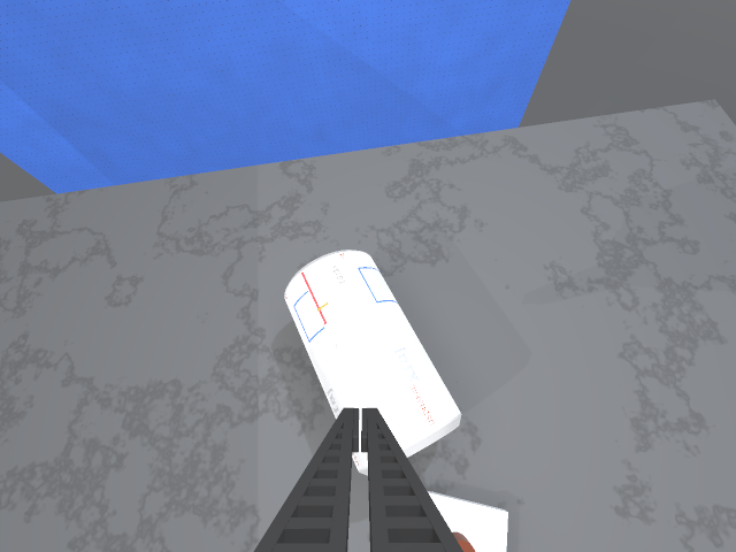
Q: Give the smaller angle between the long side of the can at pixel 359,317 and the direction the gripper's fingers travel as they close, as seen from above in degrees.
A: around 63°
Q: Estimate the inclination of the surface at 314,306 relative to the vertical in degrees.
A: around 61°
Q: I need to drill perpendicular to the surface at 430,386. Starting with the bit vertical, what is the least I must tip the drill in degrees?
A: around 43°
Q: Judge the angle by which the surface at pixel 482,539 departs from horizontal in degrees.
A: around 0°
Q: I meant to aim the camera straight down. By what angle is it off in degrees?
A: around 25°
